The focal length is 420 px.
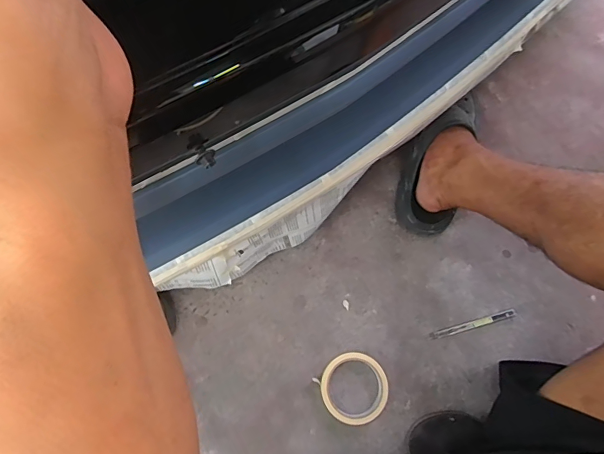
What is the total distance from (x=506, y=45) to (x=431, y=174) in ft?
0.634

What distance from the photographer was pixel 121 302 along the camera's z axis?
11.1 cm

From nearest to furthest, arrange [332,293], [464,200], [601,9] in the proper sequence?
1. [464,200]
2. [332,293]
3. [601,9]

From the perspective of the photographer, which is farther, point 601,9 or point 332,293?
point 601,9

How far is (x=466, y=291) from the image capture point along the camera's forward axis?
677mm

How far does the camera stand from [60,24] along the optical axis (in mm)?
68

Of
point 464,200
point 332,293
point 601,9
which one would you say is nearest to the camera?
point 464,200

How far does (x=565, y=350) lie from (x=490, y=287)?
0.141m

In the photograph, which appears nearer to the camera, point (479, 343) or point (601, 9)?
point (479, 343)

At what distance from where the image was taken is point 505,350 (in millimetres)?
652

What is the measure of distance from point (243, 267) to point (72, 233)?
0.526 m

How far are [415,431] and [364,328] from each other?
0.514 ft

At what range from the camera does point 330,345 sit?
25.58 inches

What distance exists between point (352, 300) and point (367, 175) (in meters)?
0.211

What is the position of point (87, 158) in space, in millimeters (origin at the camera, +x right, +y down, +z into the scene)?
(-42, -13, 83)

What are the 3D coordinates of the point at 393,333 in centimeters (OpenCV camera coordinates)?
(14.2, 16.5, 65.5)

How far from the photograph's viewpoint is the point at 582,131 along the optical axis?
754mm

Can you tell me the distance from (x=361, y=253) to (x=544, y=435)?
1.091 feet

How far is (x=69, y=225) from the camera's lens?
0.085 metres

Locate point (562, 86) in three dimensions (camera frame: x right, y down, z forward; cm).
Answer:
(46.9, -25.1, 76.4)

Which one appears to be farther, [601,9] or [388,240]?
[601,9]

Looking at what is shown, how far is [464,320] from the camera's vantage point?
665 mm

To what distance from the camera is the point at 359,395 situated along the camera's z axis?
2.065ft
